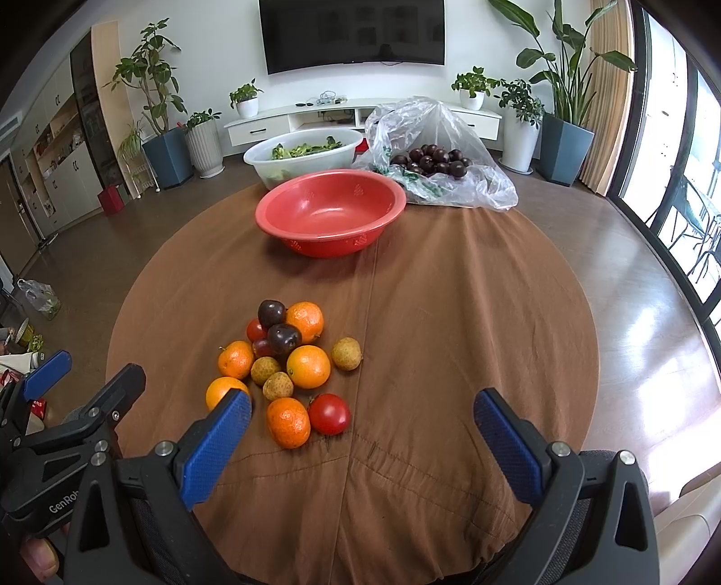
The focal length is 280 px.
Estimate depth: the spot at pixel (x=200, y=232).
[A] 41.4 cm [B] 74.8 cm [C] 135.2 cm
[A]

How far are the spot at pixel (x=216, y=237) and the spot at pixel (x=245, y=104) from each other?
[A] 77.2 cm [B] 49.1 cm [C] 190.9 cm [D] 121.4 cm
[C]

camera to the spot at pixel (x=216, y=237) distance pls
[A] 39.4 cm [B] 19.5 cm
[A]

